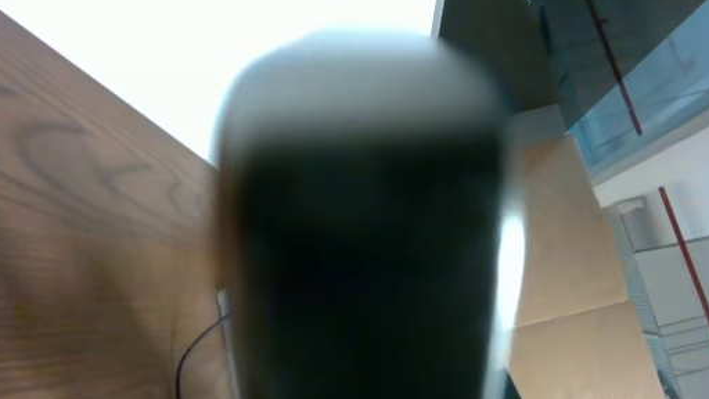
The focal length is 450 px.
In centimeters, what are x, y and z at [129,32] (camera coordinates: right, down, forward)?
(-20.4, -15.2, 41.6)

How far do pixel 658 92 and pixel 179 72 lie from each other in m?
3.070

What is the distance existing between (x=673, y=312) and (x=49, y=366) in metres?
3.897

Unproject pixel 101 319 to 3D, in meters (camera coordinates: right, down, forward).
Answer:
(-0.215, 0.102, 0.390)

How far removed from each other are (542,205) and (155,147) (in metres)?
0.898

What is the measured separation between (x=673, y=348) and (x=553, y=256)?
9.520ft

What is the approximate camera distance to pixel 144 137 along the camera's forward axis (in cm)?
55.1

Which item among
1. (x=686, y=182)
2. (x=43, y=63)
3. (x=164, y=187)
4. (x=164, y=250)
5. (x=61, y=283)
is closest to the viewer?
(x=61, y=283)

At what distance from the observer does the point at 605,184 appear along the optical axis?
2945mm

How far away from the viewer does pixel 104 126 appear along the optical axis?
468 millimetres

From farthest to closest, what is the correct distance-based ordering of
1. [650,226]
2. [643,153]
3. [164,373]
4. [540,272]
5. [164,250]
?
[650,226] → [643,153] → [540,272] → [164,250] → [164,373]

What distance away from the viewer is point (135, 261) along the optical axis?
0.464 metres

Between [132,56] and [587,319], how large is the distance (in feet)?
3.379

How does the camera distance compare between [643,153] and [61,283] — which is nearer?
[61,283]

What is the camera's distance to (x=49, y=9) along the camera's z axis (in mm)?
369

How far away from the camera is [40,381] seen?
31.0 cm

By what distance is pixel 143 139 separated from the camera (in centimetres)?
55.0

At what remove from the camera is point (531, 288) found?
1.048m

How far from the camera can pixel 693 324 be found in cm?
311.3

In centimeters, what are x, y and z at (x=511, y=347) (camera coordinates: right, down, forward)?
(36.1, 33.8, 101.2)

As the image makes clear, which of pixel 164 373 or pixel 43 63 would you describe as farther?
pixel 164 373

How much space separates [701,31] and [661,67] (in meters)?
0.326

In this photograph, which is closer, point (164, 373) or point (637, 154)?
point (164, 373)
